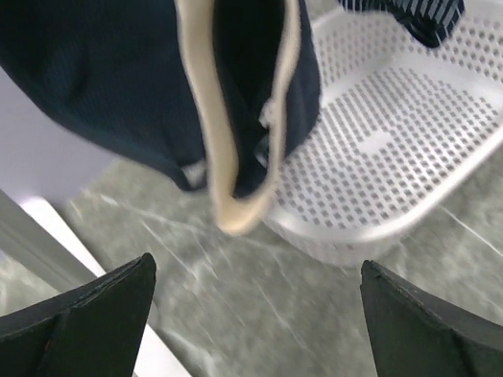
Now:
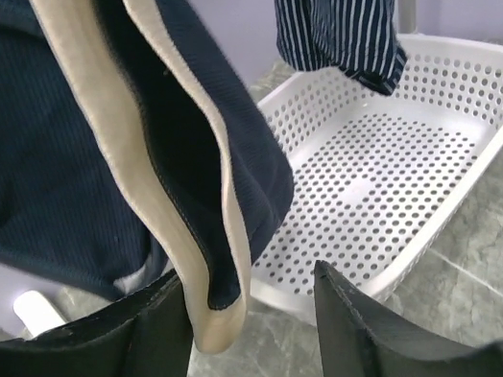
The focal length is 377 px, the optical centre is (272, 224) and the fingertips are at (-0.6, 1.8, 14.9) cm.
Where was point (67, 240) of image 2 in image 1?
[140, 119]
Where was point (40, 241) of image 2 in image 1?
[115, 116]
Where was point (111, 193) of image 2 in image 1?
[180, 77]
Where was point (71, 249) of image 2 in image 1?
[144, 129]
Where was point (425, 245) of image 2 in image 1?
[436, 202]
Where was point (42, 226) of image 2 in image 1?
[117, 101]
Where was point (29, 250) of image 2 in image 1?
[104, 124]
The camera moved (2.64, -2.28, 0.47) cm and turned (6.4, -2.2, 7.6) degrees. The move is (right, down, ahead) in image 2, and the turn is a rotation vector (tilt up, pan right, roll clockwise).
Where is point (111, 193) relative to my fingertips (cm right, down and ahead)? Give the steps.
Match in image 1: (180, 77)
Lens distortion: small
Corrected for the turn = (180, 77) rotated by (-6.4, 2.2, -7.6) degrees = (183, 136)
Parallax in x = 183 − 111 = 72 px
Pixels from centre = 183 − 272 = -89 px
Depth = (focal length × move right − pixels from centre × move ahead) ÷ parallax = (377 × 2.64 − (-89) × 0.47) ÷ 72 = (995.28 − (-41.83)) ÷ 72 = 1037.11 ÷ 72 = 14.4 cm
Right of the camera = (x − centre x) × depth ÷ focal length = (111 − 272) × 14.4 ÷ 377 = -6.1 cm
Down from the camera = (y − centre y) × depth ÷ focal length = (193 − 224) × 14.4 ÷ 377 = -1.2 cm
Offset = (right, down, depth) − fingertips = (-6.1, -1.2, 14.4) − (-0.6, 1.8, 14.9) = (-5.5, -3.0, -0.5) cm
Is that point where the fingertips would close? no
